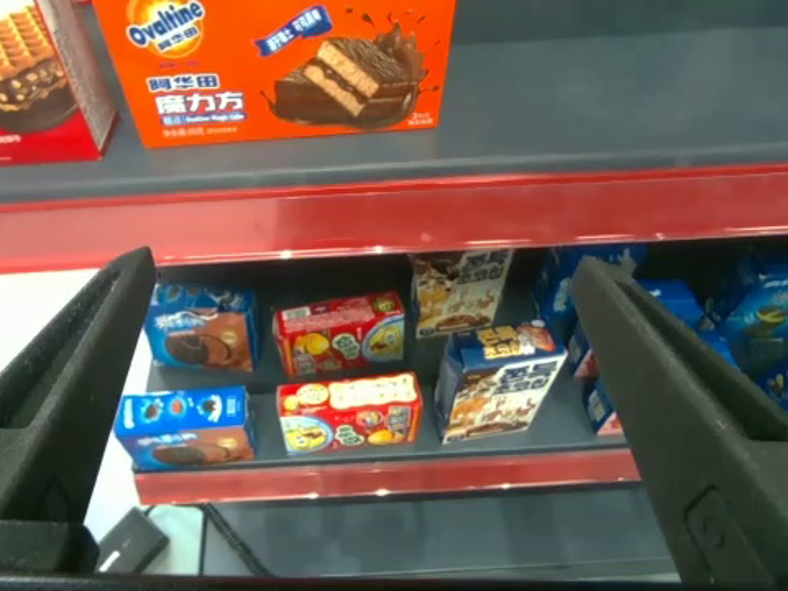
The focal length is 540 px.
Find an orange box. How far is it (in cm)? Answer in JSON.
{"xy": [278, 68], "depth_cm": 27.6}
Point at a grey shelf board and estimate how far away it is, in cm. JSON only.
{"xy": [690, 97], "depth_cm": 33.9}
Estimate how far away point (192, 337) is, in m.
0.588
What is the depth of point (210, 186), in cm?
29.2
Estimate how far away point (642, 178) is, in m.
0.298
